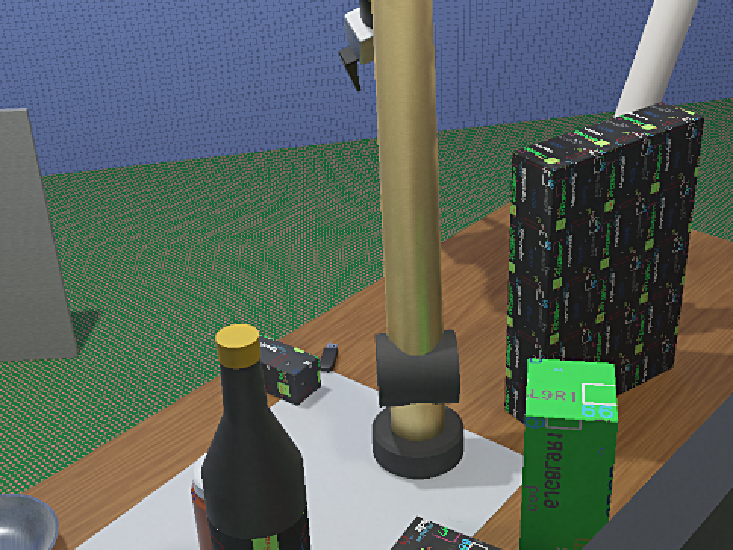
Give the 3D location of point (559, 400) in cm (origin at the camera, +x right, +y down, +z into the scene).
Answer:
(14.6, 9.5, 79.4)

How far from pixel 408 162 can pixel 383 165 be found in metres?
0.026

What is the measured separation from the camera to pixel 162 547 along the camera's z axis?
0.963 meters

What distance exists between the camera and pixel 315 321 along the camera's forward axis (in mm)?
1292

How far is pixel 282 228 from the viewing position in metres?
2.882

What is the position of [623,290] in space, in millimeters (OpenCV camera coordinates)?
(262, 15, 1067)

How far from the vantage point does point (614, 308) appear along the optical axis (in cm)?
107.0

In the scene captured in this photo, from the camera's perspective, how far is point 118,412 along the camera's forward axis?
2175 millimetres

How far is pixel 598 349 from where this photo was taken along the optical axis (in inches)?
42.64

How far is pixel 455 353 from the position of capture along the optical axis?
0.986 metres

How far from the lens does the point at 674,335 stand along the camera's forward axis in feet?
3.789

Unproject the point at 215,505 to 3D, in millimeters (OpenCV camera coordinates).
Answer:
(-109, 166, 754)

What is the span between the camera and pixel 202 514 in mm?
848
